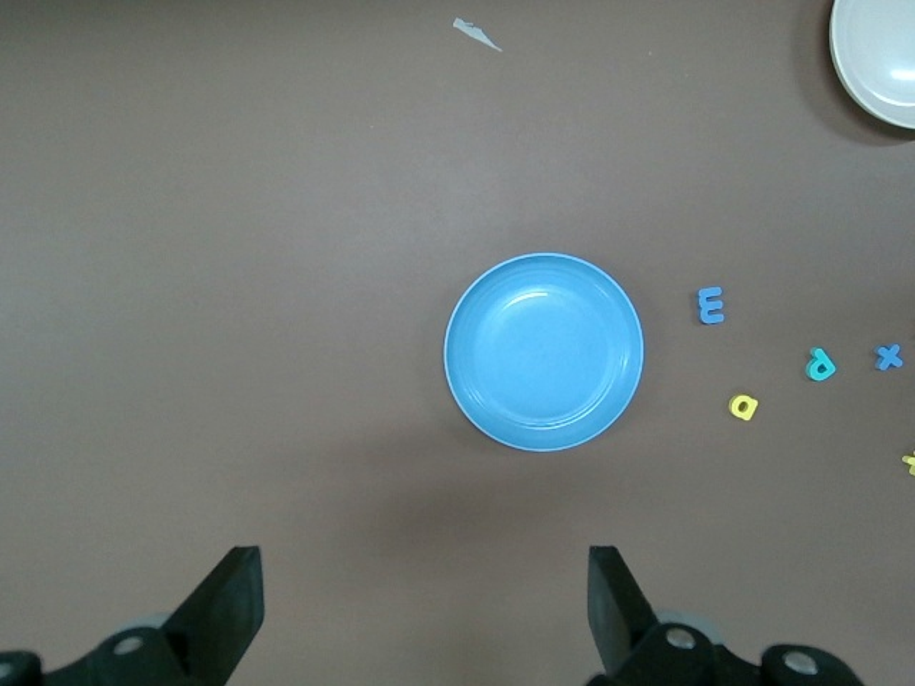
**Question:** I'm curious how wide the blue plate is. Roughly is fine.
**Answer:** It's about 0.20 metres across.

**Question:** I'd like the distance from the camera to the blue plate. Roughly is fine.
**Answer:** Maybe 0.56 metres.

